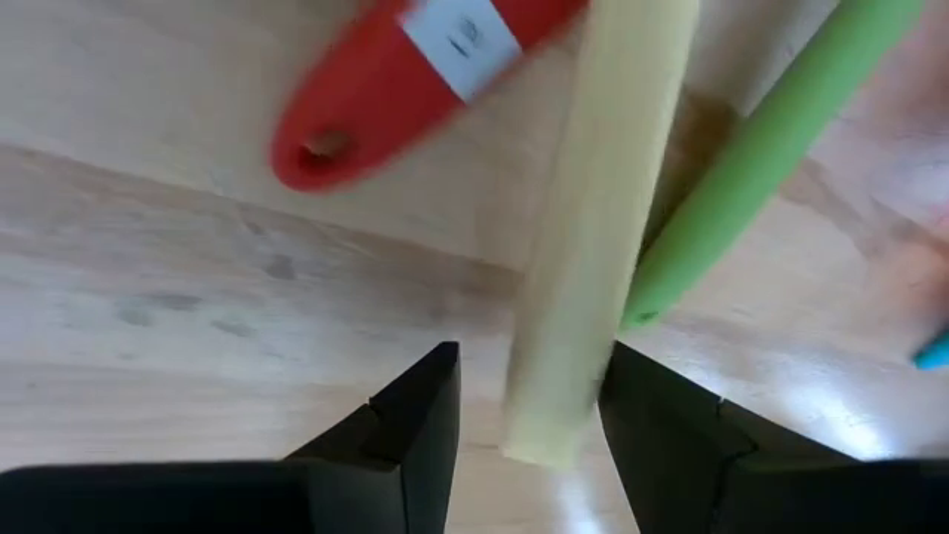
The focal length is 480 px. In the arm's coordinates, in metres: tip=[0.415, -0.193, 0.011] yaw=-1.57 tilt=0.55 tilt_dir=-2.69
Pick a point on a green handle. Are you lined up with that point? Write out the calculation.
Green handle: pixel (865, 27)
Where the gripper would land: (522, 356)
Error right in the image ≈ 0.051 m
Error up in the image ≈ 0.065 m
Image right, in the arm's axes = (cos(yaw), sin(yaw)) = (cos(-1.57), sin(-1.57)) = (0.001, -1.000)
Image up, in the arm's axes = (-sin(yaw), cos(yaw)) = (1.000, 0.001)
Move = error right * image right + error up * image up = 0.051 * (0.001, -1.000) + 0.065 * (1.000, 0.001) = (0.065, -0.051) m
Goal = tip + move = (0.415, -0.193) + (0.065, -0.051) = (0.480, -0.244) m
Length of the move = sqrt(0.065^2 + (-0.051)^2) = 0.083 m
Lined up (within 0.02 m)? 0.083 >= 0.02, so no
